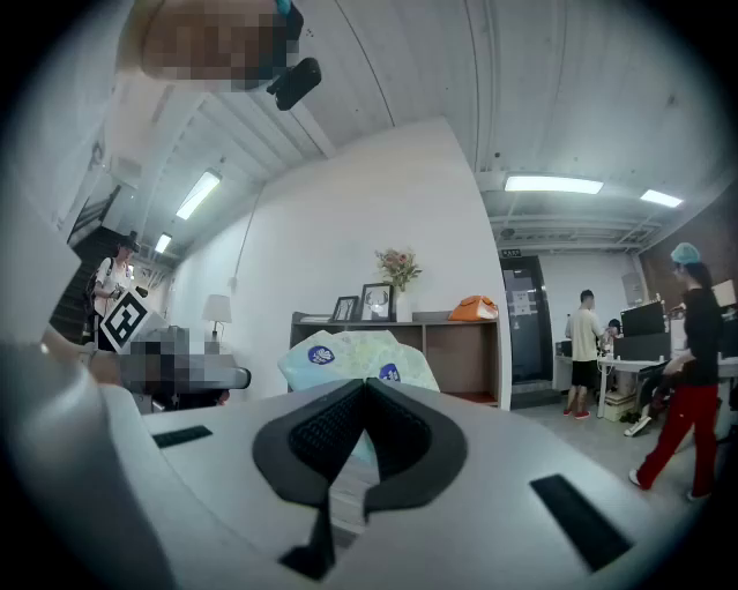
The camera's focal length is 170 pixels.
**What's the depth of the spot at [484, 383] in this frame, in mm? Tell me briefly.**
The estimated depth of the spot at [484, 383] from the camera is 573mm.

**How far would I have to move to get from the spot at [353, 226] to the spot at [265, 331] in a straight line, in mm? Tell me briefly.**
The vector from the spot at [353, 226] to the spot at [265, 331] has a length of 919mm.

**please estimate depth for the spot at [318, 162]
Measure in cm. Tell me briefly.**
The spot at [318, 162] sits 141.5cm from the camera.

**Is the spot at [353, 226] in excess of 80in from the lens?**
no

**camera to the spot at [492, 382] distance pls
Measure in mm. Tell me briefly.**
Looking through the camera, the spot at [492, 382] is about 527mm away.

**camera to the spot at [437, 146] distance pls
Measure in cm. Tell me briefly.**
The distance from the camera to the spot at [437, 146] is 94.4cm.

